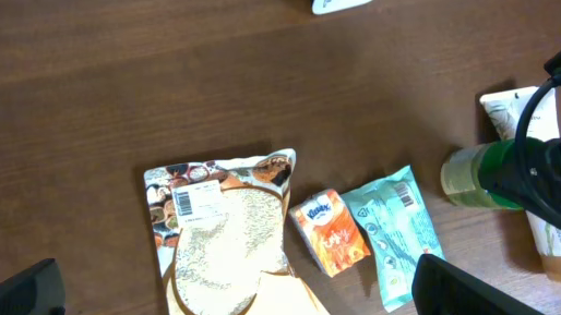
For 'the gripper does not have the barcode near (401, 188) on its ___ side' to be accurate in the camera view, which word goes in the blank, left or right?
Left.
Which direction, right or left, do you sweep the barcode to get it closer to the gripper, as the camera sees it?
Left.
